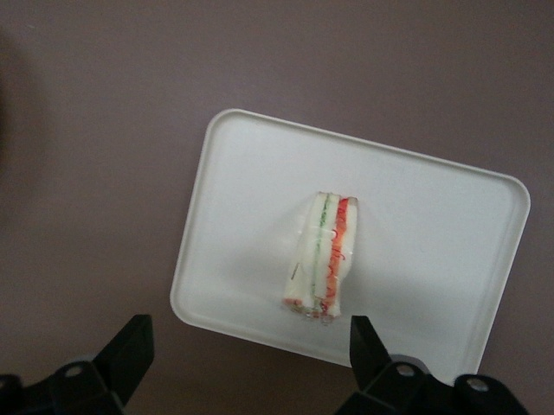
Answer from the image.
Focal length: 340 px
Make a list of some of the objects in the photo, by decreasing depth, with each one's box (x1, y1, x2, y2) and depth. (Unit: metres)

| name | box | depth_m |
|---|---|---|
| white plastic tray | [171, 110, 530, 382] | 0.389 |
| wrapped sandwich | [283, 193, 358, 321] | 0.342 |

